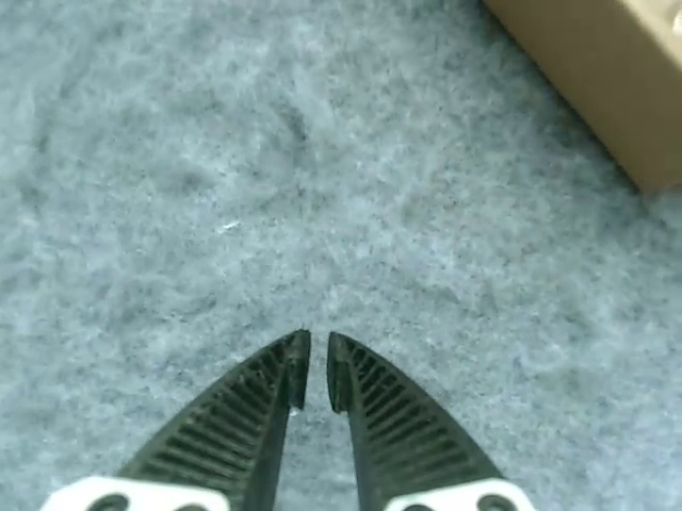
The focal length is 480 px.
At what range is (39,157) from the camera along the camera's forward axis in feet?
0.503

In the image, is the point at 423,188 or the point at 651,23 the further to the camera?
the point at 423,188

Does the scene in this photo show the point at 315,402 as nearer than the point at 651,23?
No

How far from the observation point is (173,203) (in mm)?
150

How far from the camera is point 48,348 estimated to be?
0.472 feet

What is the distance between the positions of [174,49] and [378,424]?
0.135 meters

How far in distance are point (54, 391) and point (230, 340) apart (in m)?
0.054

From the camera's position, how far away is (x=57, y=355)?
5.65 inches

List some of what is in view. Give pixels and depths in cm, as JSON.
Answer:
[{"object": "plain tan box", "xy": [602, 84], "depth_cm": 12.9}]

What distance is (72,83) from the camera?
157 millimetres

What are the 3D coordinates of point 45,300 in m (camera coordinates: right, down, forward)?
(-0.093, 0.014, 0.146)

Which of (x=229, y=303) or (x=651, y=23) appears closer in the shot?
(x=651, y=23)

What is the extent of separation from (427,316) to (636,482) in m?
0.072

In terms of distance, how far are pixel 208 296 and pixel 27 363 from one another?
2.25 inches

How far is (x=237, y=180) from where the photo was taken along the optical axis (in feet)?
0.492

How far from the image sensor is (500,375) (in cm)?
13.7

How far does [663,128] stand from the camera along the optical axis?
11.9 centimetres

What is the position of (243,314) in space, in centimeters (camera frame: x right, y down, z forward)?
(-3.3, 1.7, 14.3)
